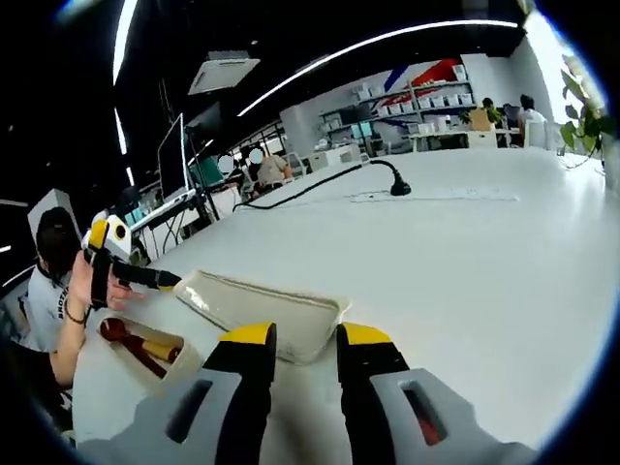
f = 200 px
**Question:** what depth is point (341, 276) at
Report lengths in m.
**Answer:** 0.179 m

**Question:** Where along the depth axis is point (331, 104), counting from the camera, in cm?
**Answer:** 477.4 cm

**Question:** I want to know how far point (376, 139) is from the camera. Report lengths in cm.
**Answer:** 401.8 cm

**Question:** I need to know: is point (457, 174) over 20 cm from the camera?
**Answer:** yes

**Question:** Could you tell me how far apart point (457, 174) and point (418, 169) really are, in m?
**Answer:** 0.137 m

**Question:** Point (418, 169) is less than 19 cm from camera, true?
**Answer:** no

